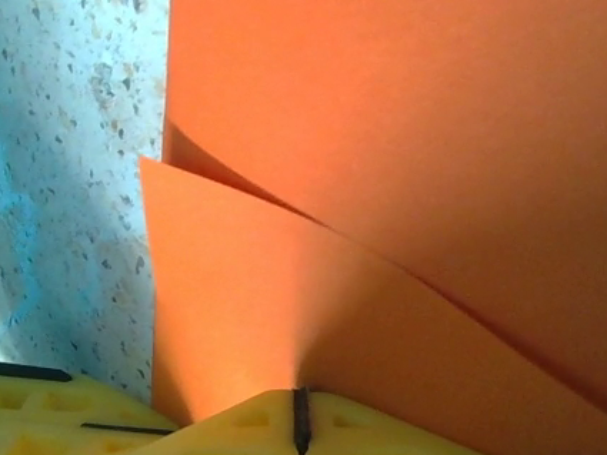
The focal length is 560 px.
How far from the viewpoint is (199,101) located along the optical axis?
0.297 ft

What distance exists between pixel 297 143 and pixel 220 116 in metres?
0.016

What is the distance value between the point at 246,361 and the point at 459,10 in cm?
6.9

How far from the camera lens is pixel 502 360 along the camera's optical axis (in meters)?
0.069

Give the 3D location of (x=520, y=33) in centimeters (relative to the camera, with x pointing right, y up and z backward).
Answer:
(2.2, 2.0, -5.7)

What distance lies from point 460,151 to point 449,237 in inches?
0.42

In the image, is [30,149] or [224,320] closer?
[224,320]

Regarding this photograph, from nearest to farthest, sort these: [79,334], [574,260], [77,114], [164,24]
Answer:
1. [574,260]
2. [164,24]
3. [77,114]
4. [79,334]

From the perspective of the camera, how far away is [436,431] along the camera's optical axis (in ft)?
0.256

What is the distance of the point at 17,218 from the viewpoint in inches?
5.90

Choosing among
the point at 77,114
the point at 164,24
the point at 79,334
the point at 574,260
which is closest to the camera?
the point at 574,260

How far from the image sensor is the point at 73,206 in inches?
5.01

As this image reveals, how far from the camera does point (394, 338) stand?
0.078 meters

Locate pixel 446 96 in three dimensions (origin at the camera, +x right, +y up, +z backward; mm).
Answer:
(16, 15, -64)

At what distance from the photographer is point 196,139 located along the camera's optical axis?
0.307ft

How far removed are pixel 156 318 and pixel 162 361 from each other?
1.1cm

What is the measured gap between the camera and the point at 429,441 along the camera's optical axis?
0.072 metres

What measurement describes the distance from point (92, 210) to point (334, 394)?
69 mm

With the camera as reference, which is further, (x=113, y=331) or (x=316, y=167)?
(x=113, y=331)

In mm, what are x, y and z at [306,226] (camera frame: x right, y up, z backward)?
(0, 0, -83)

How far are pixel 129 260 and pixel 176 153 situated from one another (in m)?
0.032

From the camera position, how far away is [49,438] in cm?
11.0

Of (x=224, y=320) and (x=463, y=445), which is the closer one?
(x=463, y=445)
